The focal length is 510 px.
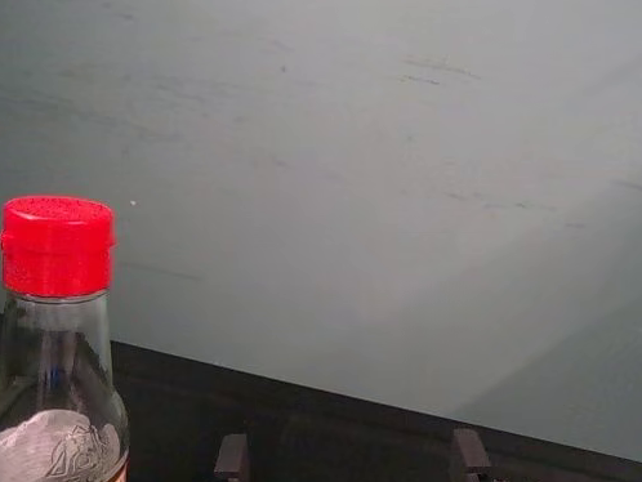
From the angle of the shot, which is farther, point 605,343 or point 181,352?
point 181,352

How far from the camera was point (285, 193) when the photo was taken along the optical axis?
67.8 cm

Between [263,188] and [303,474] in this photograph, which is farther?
[263,188]

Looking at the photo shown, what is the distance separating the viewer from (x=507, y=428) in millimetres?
736

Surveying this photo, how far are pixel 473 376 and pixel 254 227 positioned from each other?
0.377 metres

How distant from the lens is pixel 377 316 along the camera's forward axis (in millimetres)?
713

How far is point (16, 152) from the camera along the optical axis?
715 mm

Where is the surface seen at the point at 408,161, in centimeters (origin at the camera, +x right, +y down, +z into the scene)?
(10.9, -9.9, 64.4)

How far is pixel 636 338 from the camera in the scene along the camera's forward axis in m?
0.674

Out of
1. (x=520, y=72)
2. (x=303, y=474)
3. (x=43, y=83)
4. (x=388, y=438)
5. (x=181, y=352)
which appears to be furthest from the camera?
(x=181, y=352)

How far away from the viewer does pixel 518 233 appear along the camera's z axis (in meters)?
0.653

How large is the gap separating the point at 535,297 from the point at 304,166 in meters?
0.351

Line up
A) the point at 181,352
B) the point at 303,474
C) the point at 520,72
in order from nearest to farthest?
the point at 303,474 < the point at 520,72 < the point at 181,352

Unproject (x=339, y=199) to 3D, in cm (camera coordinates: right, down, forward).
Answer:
(2.4, -5.5, 67.0)

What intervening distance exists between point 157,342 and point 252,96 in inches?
15.77

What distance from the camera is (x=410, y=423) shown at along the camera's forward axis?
41.3 cm

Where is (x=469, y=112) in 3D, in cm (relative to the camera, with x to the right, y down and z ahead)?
(17.8, -15.4, 61.7)

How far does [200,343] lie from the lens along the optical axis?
768 mm

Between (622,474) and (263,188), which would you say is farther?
(263,188)

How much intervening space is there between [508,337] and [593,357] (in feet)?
0.389

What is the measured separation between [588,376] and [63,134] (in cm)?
80.0

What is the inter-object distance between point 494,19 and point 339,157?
236 mm

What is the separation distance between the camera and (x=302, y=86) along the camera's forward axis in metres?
0.634
